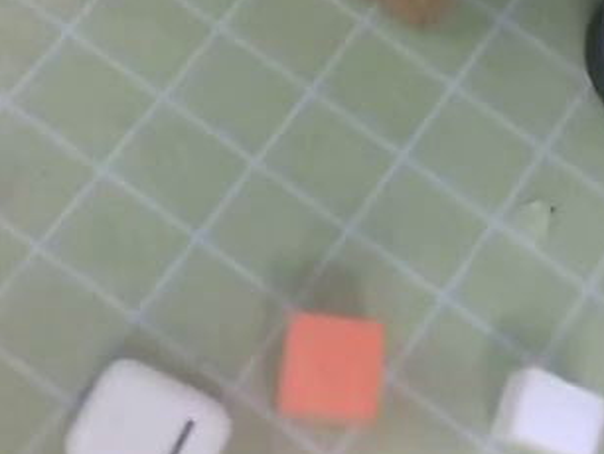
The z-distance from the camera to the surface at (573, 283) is 50.7 centimetres.
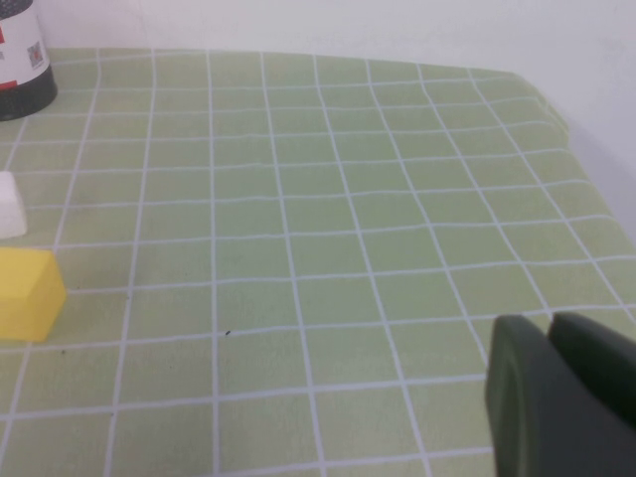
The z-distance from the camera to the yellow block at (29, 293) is 30.4 centimetres.
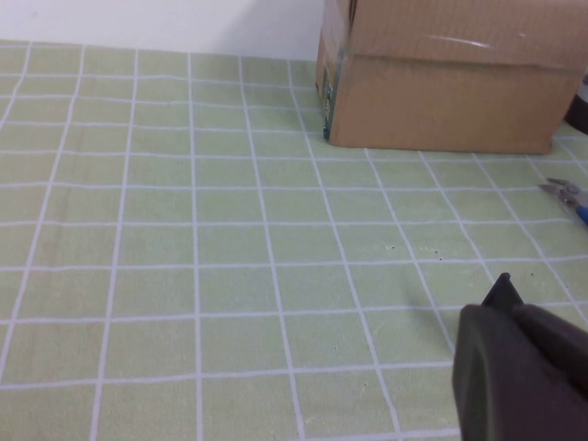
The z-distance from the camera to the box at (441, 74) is 43.3 centimetres.
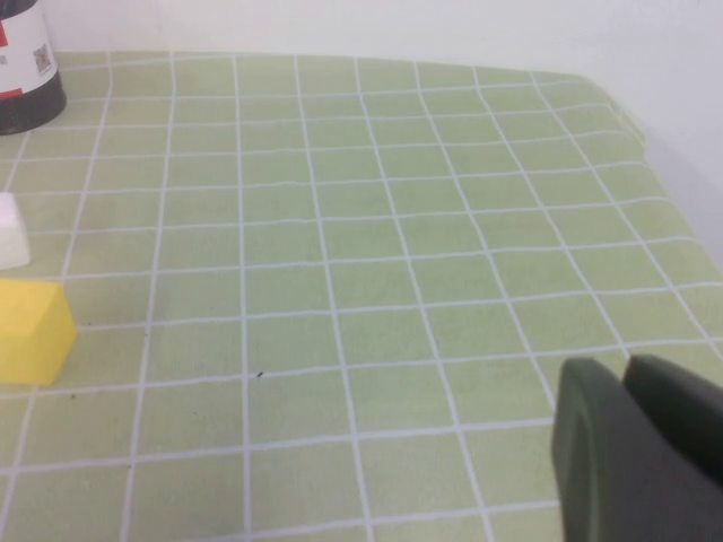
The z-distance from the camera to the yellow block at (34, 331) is 30.3 centimetres.
